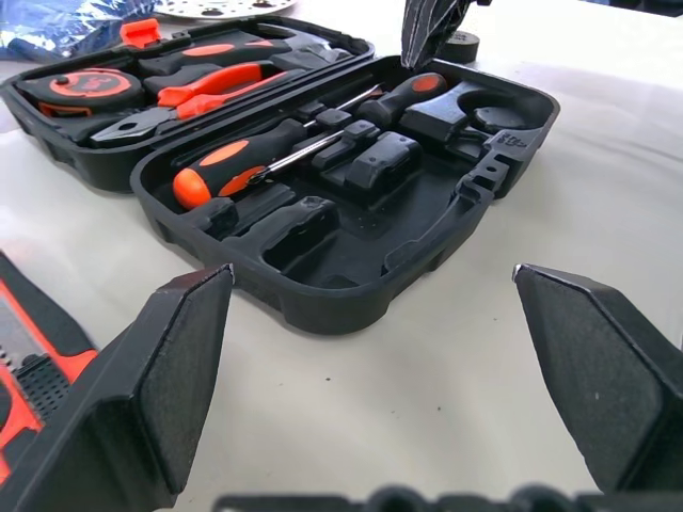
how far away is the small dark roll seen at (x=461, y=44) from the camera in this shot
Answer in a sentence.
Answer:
The small dark roll seen at (x=461, y=44) sits 358 mm from the camera.
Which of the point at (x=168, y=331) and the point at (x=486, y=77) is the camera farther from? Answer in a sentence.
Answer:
Of the two, the point at (x=168, y=331) and the point at (x=486, y=77), the farther is the point at (x=486, y=77).
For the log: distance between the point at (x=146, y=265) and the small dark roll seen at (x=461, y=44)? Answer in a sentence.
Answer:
The distance from the point at (x=146, y=265) to the small dark roll seen at (x=461, y=44) is 313 mm.
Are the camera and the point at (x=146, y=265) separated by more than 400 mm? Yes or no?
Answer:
no
